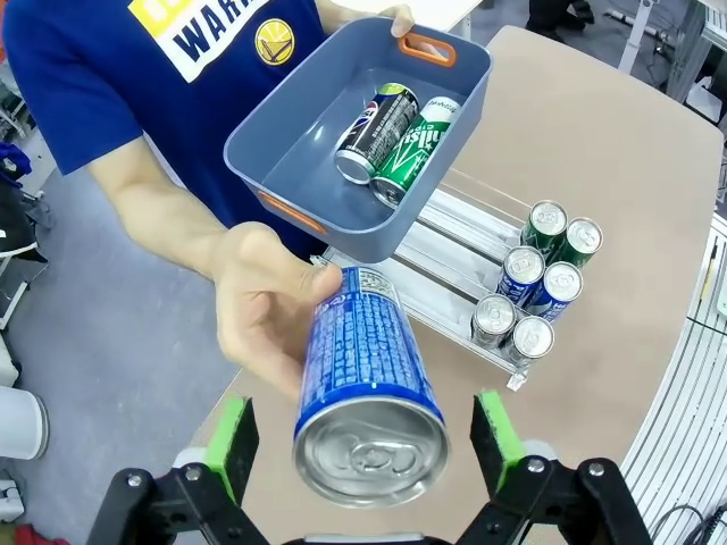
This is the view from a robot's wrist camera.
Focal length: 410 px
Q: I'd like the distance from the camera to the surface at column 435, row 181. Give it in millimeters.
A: 407 mm
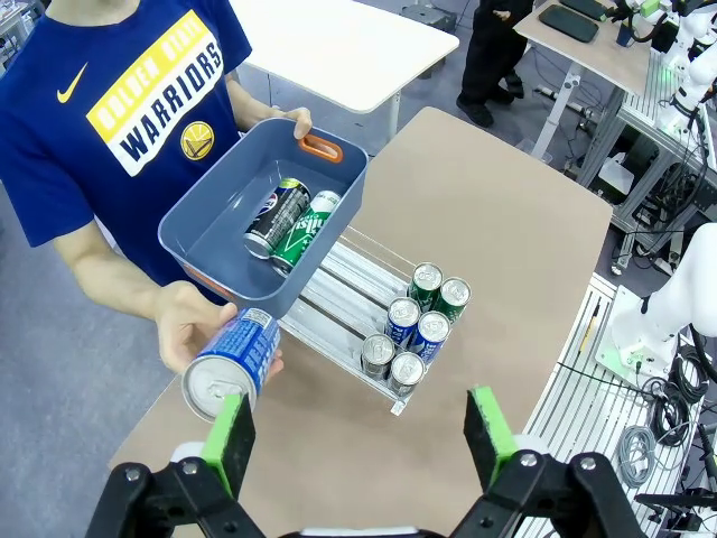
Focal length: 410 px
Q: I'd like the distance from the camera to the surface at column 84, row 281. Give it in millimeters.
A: 505 mm
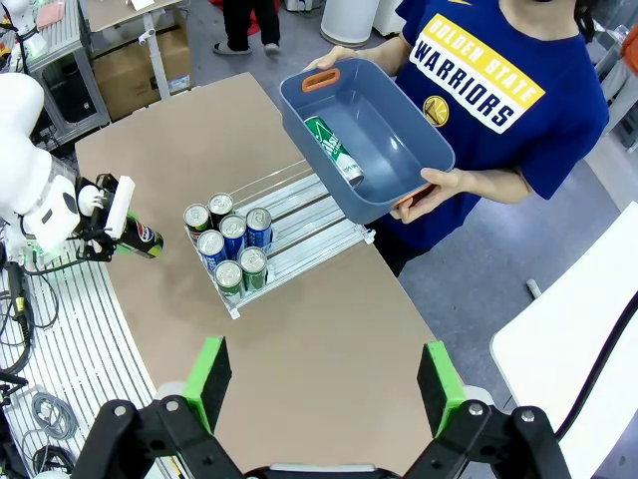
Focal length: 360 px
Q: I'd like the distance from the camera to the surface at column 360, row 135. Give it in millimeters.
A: 674 mm
